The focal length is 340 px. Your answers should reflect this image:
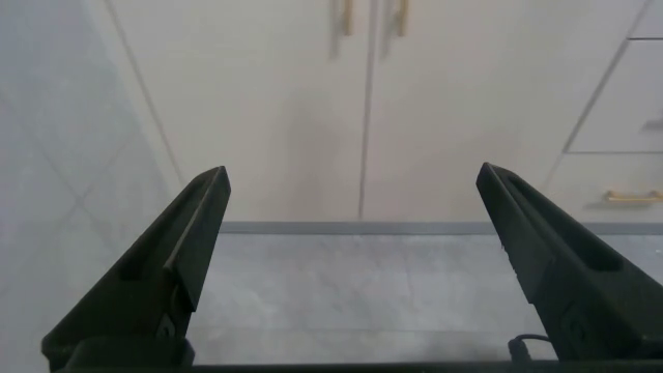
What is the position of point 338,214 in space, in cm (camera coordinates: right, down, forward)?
(2.0, 6.4, 84.6)

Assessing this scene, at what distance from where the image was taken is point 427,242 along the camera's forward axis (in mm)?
944

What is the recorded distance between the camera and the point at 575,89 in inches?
23.75

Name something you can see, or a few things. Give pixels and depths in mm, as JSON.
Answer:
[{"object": "double cabinet doors", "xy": [363, 93], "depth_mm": 615}]

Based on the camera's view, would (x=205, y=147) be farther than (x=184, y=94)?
Yes

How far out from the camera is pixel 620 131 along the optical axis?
0.656 metres

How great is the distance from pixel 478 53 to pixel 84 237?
2.390ft

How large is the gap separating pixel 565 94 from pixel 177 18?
2.280ft

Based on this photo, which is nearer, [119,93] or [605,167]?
[119,93]

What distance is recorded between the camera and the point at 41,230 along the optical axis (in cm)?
46.8

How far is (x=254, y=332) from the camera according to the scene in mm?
783

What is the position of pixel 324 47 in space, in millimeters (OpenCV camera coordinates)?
(-9, -239, 556)

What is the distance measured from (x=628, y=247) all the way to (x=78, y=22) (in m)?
1.367

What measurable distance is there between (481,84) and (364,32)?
236 mm

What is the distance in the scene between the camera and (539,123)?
655 millimetres

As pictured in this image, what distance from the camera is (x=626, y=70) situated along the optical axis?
1.885 ft

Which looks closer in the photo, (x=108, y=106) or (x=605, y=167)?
(x=108, y=106)

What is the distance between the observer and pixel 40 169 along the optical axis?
461 mm
